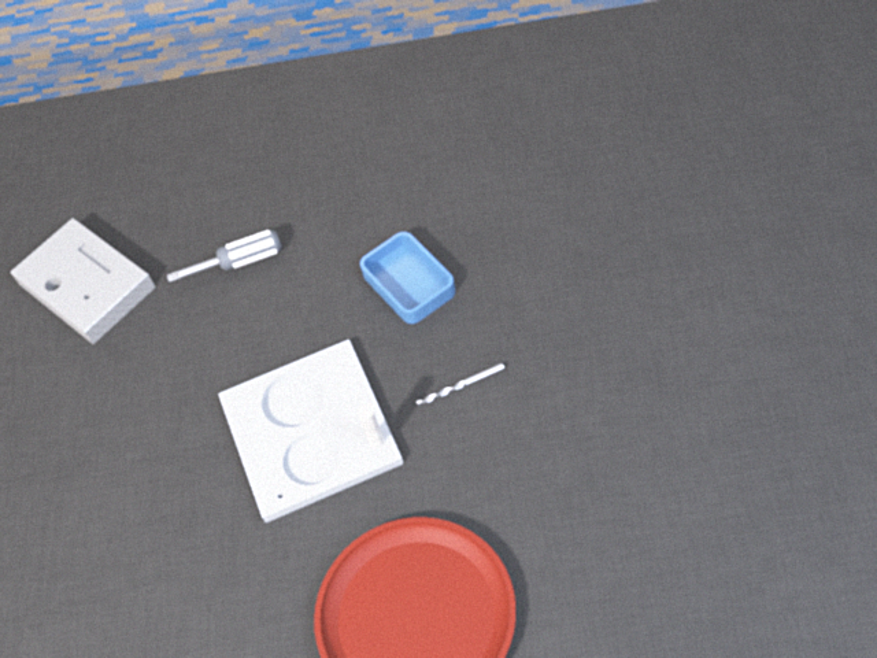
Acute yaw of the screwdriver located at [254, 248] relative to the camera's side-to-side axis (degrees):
19
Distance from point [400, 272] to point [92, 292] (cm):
24.7
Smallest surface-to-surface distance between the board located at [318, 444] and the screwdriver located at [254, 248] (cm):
10.6
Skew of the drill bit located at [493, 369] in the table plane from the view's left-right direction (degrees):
24
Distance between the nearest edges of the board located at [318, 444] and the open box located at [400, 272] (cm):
4.5
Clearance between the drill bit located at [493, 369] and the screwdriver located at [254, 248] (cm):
18.3
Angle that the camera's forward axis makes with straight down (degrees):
33
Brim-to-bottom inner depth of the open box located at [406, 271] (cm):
1.3
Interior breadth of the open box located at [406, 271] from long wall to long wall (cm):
4.3
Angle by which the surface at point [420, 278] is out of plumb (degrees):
90
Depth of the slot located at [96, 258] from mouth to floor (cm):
0.4
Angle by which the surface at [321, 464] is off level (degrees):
0
